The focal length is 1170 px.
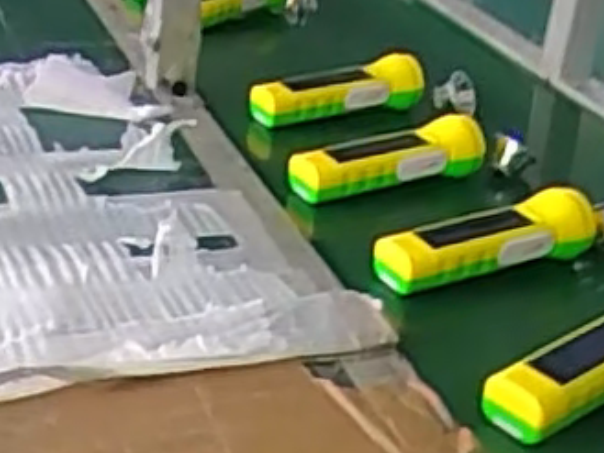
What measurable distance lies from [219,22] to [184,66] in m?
0.183

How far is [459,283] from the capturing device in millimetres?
775

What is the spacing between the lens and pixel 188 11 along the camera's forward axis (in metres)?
0.910

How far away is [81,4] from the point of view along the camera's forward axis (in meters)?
1.096

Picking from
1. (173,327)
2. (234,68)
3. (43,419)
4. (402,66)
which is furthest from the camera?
(234,68)

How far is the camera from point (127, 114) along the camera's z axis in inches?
35.84

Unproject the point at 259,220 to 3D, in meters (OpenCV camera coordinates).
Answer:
(-0.029, -0.004, 0.797)

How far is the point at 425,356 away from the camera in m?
0.756

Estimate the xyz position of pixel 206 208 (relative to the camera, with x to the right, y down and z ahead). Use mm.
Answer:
(-67, -13, 815)

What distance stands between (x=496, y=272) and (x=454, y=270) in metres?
0.041

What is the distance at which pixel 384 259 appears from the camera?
0.746m

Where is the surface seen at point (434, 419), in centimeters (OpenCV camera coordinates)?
(7.1, 10.3, 63.2)

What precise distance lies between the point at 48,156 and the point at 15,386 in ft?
0.891

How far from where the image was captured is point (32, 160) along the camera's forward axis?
84.3cm

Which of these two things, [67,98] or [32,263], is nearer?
[32,263]

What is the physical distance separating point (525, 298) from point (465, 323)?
5.1cm

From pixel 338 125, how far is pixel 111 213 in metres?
0.239

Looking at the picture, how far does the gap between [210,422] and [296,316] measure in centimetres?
9.8

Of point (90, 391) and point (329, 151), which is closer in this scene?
point (90, 391)

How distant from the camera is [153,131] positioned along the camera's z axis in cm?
85.3

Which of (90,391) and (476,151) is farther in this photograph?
(476,151)

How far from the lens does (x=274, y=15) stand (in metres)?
1.135

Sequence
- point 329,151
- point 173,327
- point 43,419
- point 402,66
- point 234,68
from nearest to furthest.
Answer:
point 43,419
point 173,327
point 329,151
point 402,66
point 234,68
